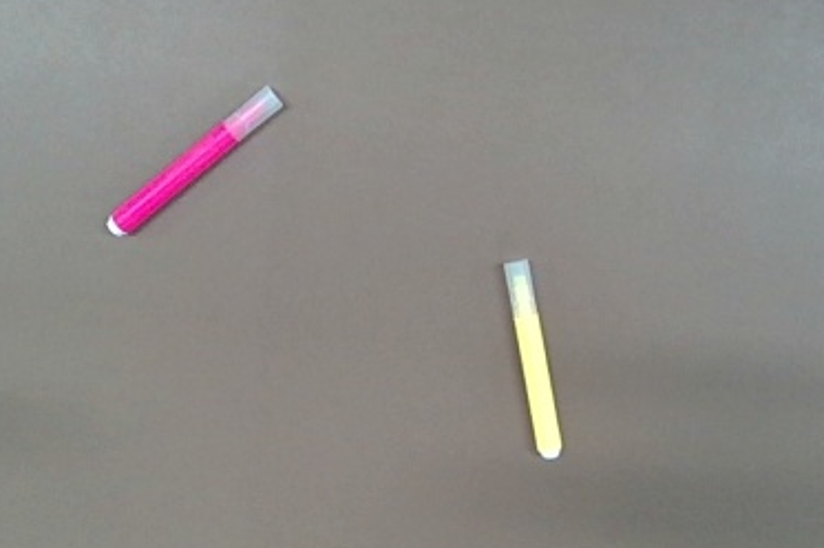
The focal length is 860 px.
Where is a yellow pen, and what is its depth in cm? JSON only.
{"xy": [535, 359], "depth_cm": 55.2}
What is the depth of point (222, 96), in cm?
52.7
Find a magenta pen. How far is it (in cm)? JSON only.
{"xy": [195, 164], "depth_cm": 52.6}
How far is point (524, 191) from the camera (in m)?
0.54
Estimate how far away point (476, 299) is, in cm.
55.1
